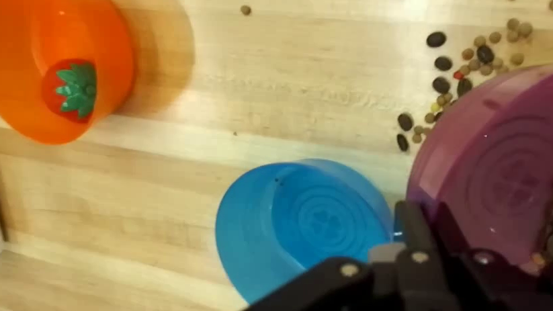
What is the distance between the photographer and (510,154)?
18.6 centimetres

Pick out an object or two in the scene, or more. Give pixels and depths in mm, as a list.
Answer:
- purple bowl (511, 168): 189 mm
- toy strawberry (72, 89): 347 mm
- blue bowl (316, 215): 335 mm
- orange bowl (87, 27): 324 mm

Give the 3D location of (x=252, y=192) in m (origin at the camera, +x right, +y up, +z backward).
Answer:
(-0.015, -0.024, -0.325)

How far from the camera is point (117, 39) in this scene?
0.347 m

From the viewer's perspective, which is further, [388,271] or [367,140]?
[367,140]

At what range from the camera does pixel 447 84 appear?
0.269 m

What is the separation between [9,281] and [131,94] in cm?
28.9

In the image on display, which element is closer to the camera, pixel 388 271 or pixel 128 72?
pixel 388 271

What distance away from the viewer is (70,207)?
17.89 inches

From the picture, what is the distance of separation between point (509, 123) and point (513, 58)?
0.086 metres

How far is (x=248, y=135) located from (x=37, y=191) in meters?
0.233

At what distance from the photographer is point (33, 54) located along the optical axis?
39.9 centimetres

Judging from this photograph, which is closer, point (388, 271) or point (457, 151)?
point (388, 271)

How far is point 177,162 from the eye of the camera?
14.96 inches

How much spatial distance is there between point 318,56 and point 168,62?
11.3 cm

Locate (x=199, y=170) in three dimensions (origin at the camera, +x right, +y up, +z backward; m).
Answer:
(-0.056, -0.012, -0.373)

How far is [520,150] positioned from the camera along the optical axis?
18.6 centimetres

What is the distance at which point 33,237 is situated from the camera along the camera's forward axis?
1.615 feet
